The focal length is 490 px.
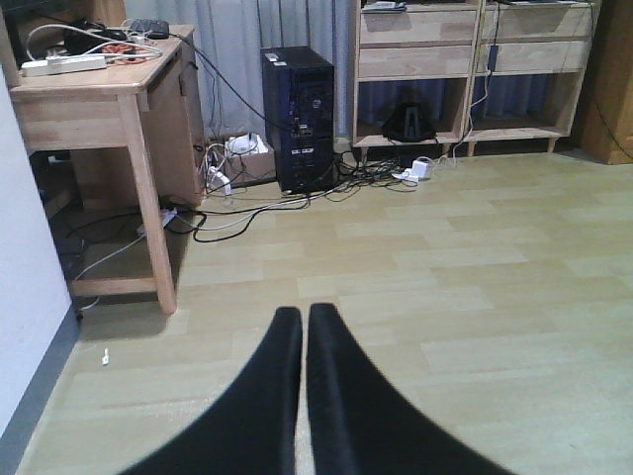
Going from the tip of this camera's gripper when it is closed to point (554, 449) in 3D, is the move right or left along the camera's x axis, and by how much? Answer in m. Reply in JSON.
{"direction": "right", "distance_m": 0.551}

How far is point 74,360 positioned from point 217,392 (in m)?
0.442

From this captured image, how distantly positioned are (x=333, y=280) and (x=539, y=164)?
4.992 feet

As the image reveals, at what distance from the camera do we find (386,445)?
64 mm

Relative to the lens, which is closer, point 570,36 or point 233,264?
point 233,264

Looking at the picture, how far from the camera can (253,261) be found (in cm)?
182.5

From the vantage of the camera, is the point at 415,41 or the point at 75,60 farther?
the point at 415,41

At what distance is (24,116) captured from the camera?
124.1 centimetres

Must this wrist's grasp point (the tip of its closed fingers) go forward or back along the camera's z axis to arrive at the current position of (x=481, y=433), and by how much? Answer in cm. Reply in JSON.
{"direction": "forward", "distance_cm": 102.8}

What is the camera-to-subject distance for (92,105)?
1.255 m

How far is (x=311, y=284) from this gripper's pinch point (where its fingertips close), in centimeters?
157.9

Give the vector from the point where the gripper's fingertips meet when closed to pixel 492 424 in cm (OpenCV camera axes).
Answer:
(43.6, 46.4, 105.0)

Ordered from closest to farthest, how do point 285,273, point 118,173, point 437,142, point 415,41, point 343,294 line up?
point 343,294, point 285,273, point 118,173, point 415,41, point 437,142

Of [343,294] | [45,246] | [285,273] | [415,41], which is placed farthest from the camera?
[415,41]

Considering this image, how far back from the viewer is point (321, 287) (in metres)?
1.672

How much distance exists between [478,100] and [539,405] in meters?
1.771

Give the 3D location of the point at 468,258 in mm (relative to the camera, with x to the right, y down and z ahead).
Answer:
(589, 159, 1805)

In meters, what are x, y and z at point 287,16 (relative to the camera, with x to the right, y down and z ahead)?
(-0.106, -1.039, 2.569)

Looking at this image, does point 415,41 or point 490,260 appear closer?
point 490,260

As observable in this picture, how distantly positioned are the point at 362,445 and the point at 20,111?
4.611 feet

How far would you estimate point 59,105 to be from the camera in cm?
124.3

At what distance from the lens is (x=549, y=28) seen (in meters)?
2.376

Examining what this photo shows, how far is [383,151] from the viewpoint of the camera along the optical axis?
9.027 feet

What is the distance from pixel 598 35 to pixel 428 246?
156.4 cm

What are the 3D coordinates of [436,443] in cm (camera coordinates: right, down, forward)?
(1.7, 3.0, 6.5)

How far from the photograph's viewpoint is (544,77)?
2.791 meters

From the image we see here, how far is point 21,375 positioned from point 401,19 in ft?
6.685
